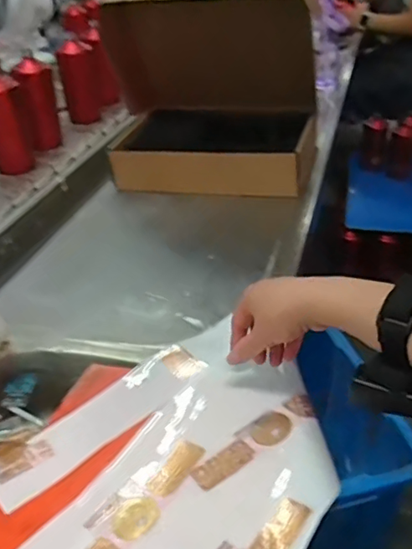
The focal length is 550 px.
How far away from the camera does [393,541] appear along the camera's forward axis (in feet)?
3.56

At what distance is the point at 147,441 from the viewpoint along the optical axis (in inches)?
20.92

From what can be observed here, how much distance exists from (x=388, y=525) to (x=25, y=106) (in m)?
1.12

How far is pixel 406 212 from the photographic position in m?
1.77

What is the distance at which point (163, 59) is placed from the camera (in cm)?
106.6

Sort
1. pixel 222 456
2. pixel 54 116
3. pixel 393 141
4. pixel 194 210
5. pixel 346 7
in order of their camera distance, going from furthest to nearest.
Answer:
1. pixel 346 7
2. pixel 393 141
3. pixel 54 116
4. pixel 194 210
5. pixel 222 456

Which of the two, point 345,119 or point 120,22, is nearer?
point 120,22

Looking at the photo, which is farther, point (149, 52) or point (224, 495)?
point (149, 52)

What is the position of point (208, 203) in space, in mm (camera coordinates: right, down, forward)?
(4, -129, 1012)

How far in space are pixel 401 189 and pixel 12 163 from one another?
124.5 cm

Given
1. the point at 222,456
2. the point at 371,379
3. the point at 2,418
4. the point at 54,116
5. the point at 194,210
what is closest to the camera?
the point at 371,379

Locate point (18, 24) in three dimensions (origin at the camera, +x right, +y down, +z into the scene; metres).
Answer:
(-0.646, -0.858, 1.946)

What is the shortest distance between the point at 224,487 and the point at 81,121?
3.591 ft

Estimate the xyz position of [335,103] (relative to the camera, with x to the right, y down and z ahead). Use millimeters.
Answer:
(350, -461, 1502)

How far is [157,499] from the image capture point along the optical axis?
46.9 cm

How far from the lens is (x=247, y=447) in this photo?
50.3 centimetres

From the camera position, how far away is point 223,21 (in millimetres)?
952

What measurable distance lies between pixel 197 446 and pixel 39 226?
62.3cm

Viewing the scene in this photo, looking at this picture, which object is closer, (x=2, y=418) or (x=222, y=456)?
(x=222, y=456)

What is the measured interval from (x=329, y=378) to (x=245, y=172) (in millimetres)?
484

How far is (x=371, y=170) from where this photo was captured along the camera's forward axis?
1.85 metres

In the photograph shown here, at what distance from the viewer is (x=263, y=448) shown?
49.7cm

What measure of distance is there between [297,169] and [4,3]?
138.9 cm
